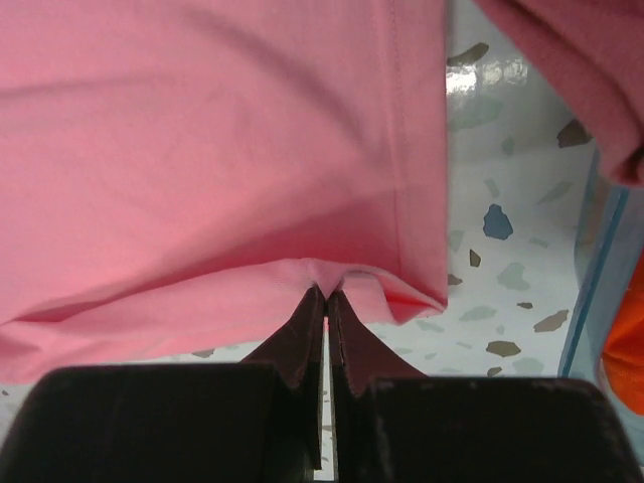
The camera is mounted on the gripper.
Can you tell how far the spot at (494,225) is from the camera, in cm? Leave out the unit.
18.4

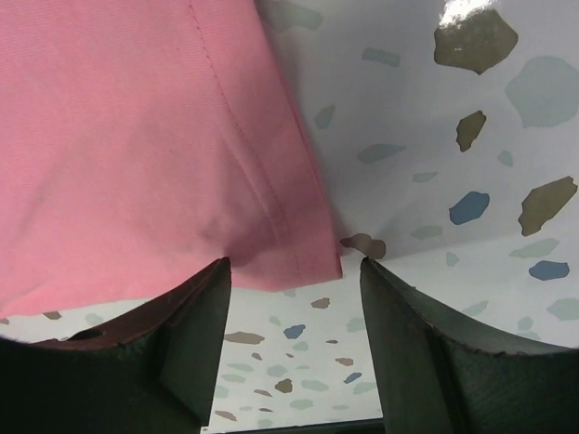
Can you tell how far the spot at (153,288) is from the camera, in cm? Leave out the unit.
18.1

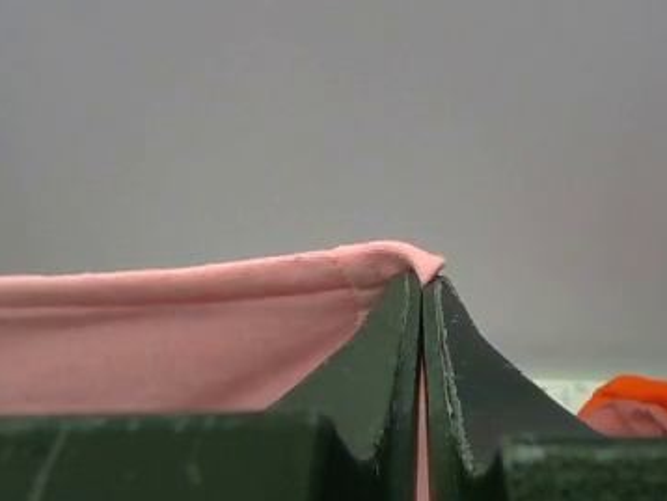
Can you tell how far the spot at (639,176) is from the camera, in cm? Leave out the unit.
74.0

